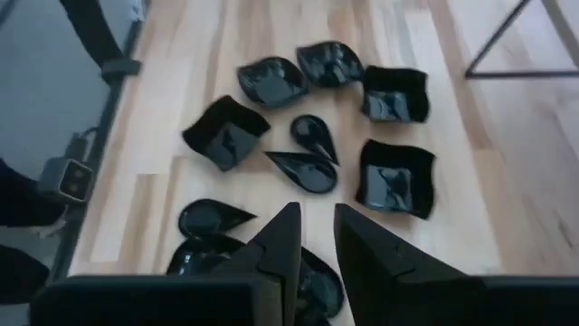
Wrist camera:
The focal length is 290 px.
Need the farther of point 232,138 and point 167,74 from the camera.
Point 167,74
Can you tell how far point 140,55 is from the camera (centimeters)?
About 48.4cm
Distance from camera to point 417,308: does it exceed 8.9cm? Return a boolean.
False
Find the distance between point 230,29 and the camera. (Unit: centimeters)
About 49.8cm
